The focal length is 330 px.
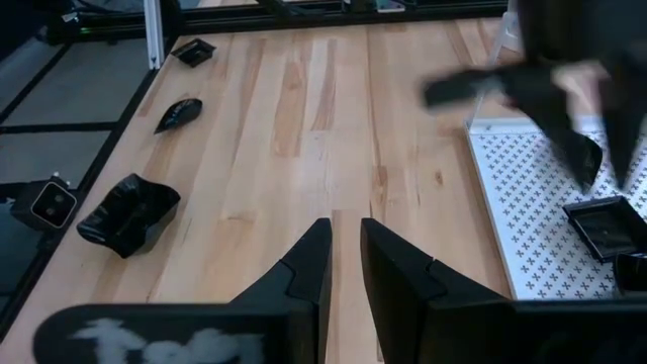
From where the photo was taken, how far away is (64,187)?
388 mm

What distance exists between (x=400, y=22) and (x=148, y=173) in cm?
51.0

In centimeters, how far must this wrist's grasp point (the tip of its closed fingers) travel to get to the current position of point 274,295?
5.3

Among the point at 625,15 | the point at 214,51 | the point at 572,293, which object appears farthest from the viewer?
the point at 214,51

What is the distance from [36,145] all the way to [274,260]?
2246 millimetres

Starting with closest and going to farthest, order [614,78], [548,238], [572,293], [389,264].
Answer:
[389,264] → [614,78] → [572,293] → [548,238]

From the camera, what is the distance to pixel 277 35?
24.65 inches

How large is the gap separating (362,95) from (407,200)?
197 millimetres

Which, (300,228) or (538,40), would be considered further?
(300,228)

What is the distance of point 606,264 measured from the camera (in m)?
0.308

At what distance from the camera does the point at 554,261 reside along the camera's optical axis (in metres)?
0.314

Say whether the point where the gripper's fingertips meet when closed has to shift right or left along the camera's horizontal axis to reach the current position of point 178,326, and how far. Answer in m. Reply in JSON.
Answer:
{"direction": "left", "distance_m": 0.026}

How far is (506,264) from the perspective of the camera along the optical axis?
0.316 m

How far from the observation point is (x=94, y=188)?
0.428 m

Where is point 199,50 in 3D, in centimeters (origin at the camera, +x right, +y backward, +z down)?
(-21.9, -59.4, -23.9)

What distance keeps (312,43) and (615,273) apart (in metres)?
0.530

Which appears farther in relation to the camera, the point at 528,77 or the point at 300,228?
the point at 300,228

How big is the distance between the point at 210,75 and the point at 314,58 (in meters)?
0.182

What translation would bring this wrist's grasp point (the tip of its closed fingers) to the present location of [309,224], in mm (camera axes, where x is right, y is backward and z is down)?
(-23, -257, 29)

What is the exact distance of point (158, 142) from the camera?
1.553 feet

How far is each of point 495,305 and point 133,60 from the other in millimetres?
2629

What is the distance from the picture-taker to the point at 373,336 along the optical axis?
29.0cm

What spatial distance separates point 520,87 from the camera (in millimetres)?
189

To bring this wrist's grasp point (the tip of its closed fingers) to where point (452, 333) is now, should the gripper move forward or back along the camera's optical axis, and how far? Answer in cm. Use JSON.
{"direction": "back", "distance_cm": 6.0}

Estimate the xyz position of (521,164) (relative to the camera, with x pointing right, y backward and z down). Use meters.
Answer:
(0.239, -0.389, -0.021)

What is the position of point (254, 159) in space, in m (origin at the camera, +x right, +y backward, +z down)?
(-0.088, -0.435, -0.030)

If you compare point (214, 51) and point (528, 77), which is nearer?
point (528, 77)
